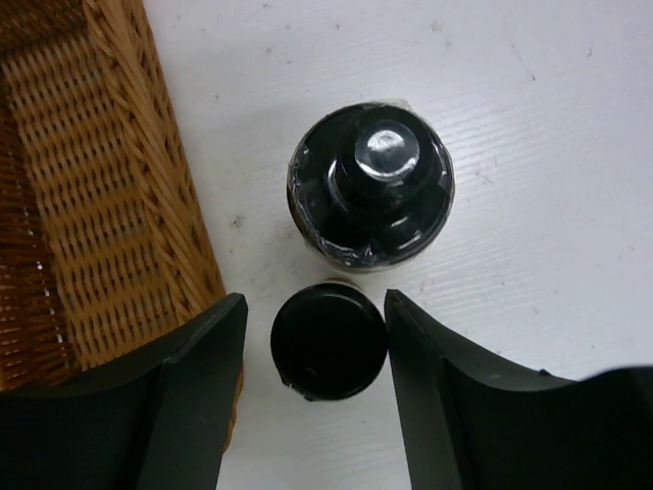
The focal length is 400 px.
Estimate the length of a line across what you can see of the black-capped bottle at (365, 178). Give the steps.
Actual span: about 5.6 cm
Endpoints: (326, 116), (414, 255)
Apparent span = sqrt((414 - 326)^2 + (255 - 116)^2) = 165 px
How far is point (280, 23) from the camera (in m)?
0.251
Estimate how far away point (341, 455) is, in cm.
23.6
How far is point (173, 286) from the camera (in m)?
0.183
